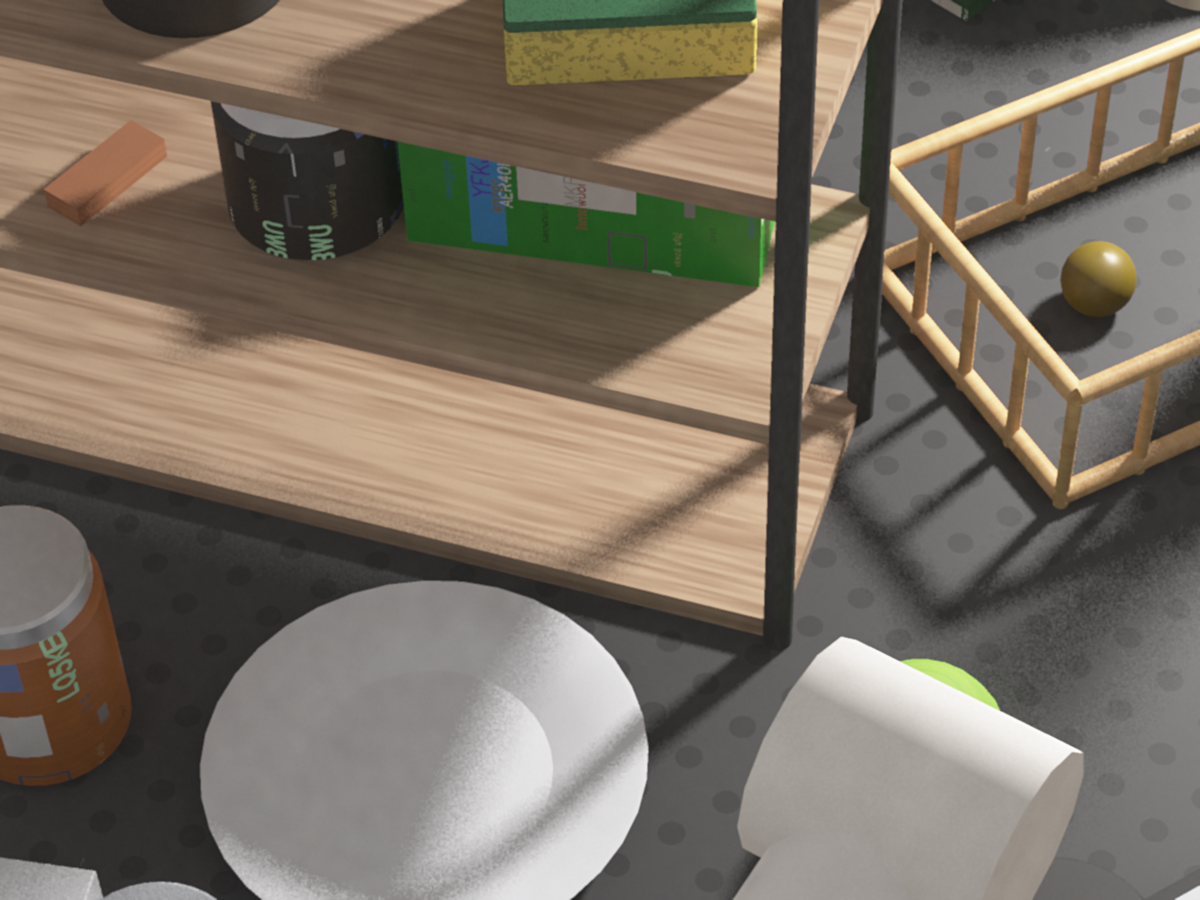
Does the block located at column 105, row 173 fall at a range of less than 1.1m from the camera?
no
Does the plate located at column 424, row 751 fall at a range of less than 0.7m from the camera?
no
Does the ball located at column 1098, row 279 fall at a range of less than 0.9m from the camera?
no
Does the spot at column 774, row 309 fall at a range of less than 1.9m from the camera?
yes
